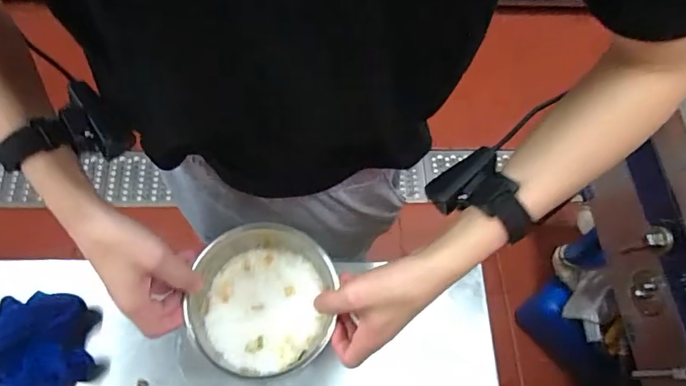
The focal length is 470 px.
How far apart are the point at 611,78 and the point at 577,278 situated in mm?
1040

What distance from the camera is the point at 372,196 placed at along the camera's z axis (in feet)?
2.306

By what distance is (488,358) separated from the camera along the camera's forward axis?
2.038 ft

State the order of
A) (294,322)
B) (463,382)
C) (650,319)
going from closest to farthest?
1. (294,322)
2. (463,382)
3. (650,319)

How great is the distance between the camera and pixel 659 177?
2.978 feet

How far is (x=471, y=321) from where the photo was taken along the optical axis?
645 millimetres

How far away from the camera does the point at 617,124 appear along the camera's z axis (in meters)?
0.364

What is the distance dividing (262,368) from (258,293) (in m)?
0.086

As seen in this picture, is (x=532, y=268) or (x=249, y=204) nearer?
(x=249, y=204)

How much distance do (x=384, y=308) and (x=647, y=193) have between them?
0.764 m

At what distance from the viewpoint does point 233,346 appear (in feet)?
1.672

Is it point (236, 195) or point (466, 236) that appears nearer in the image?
point (466, 236)

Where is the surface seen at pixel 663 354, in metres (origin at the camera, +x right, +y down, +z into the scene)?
(0.589, 0.298, 0.883)

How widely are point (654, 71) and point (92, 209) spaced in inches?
17.68

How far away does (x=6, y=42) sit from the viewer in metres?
0.392

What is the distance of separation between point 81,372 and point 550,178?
545 mm

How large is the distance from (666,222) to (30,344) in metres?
1.017

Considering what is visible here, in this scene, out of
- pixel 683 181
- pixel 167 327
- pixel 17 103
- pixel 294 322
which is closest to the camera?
pixel 17 103

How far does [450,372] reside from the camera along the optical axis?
0.641 metres

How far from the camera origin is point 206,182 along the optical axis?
64.2 cm

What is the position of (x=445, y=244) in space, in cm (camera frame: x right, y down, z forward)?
(8.4, 4.2, 39.1)

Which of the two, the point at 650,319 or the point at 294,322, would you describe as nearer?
the point at 294,322

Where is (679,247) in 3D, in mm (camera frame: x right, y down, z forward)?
(598, 98, 861)
